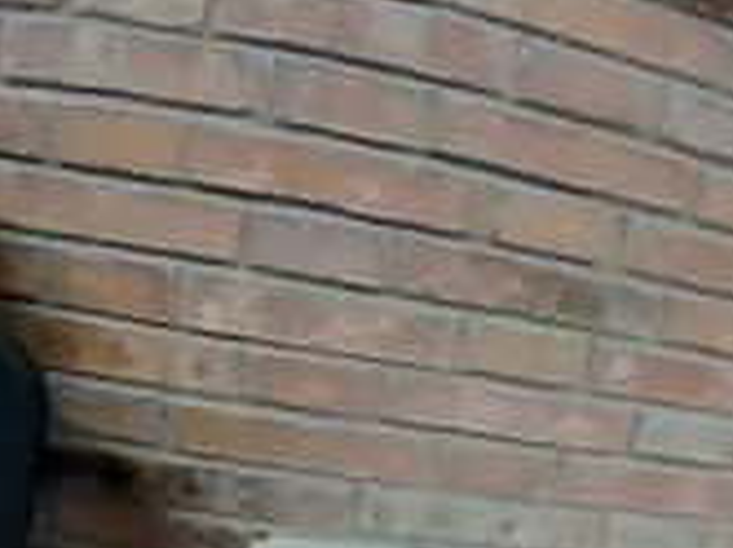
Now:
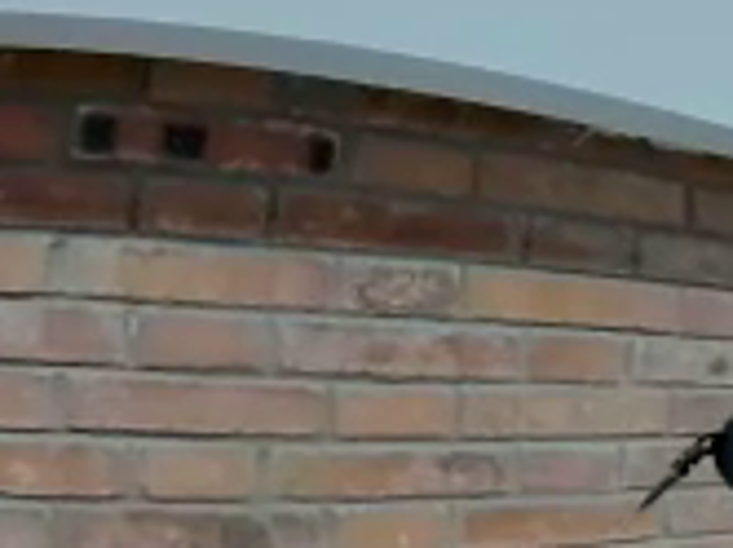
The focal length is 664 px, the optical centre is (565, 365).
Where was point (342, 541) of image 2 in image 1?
[671, 328]
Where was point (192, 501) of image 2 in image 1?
[540, 255]
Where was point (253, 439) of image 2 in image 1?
[618, 203]
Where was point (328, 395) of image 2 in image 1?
[699, 175]
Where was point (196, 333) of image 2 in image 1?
[588, 79]
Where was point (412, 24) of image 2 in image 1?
out of view
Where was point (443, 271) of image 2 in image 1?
out of view
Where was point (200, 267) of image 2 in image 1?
[607, 11]
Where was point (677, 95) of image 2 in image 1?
out of view
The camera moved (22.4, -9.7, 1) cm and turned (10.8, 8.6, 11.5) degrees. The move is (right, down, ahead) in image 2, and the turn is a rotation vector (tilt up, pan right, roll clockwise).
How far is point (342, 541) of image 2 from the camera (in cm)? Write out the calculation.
In image 1: (671, 328)
Lens distortion: too large to triangulate
Depth by eye ≈ 61.0 cm
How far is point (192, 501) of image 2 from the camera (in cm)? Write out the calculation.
In image 1: (540, 255)
Lens distortion: too large to triangulate
Depth by eye ≈ 55.1 cm
